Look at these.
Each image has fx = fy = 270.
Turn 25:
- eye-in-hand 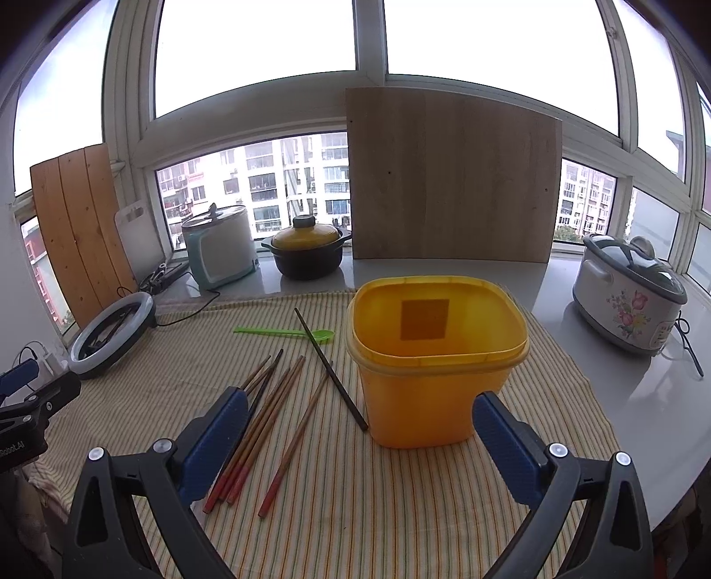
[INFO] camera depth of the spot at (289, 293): 526 mm.
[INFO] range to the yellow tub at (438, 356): 165 mm.
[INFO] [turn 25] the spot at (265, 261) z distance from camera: 675 mm.
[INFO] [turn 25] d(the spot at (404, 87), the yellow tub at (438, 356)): 584 mm.
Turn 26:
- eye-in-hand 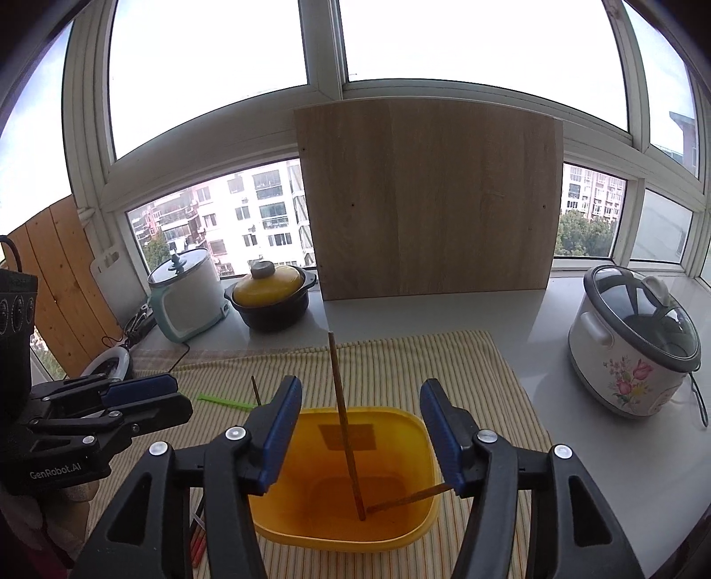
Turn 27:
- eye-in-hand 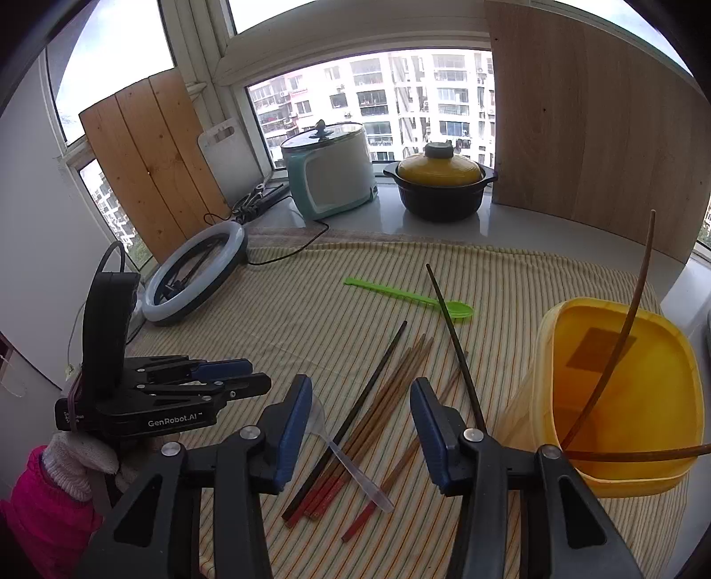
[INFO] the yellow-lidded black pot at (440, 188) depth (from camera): 368 mm.
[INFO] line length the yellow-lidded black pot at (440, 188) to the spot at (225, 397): 382 mm.
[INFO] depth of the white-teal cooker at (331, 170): 431 mm.
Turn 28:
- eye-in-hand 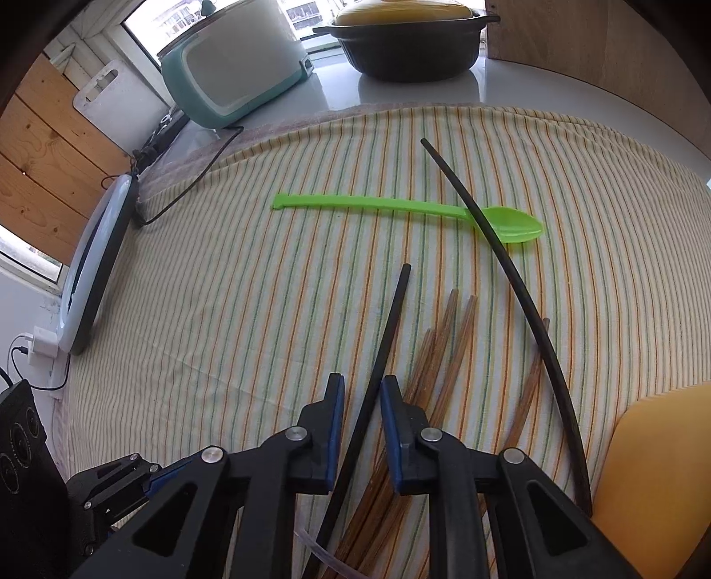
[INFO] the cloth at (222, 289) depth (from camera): 169 mm.
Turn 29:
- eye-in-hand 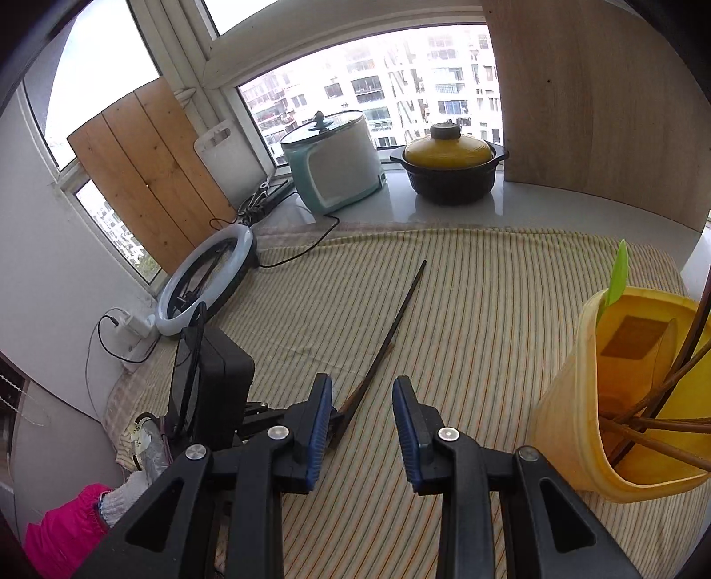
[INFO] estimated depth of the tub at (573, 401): 90 mm.
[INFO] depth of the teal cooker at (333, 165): 409 mm.
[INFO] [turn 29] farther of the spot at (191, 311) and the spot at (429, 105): The spot at (429, 105).
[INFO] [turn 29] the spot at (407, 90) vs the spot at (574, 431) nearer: The spot at (574, 431).
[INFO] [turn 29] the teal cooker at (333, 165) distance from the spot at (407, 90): 257 mm.
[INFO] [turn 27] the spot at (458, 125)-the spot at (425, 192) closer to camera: The spot at (425, 192).
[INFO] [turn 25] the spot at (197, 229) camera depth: 488 mm.
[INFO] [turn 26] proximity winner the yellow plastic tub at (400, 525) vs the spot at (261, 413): The spot at (261, 413).
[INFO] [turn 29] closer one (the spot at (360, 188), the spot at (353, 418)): The spot at (353, 418).
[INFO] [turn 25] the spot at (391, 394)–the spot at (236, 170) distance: 715 mm.
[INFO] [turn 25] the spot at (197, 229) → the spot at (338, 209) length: 368 mm.
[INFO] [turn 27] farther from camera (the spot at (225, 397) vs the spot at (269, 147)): The spot at (269, 147).
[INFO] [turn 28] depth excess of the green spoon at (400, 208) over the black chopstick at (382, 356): 20 mm.
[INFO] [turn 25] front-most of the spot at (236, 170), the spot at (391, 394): The spot at (391, 394).
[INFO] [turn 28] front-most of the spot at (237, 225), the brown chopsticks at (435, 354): The brown chopsticks at (435, 354).
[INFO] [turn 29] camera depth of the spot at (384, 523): 181 mm.
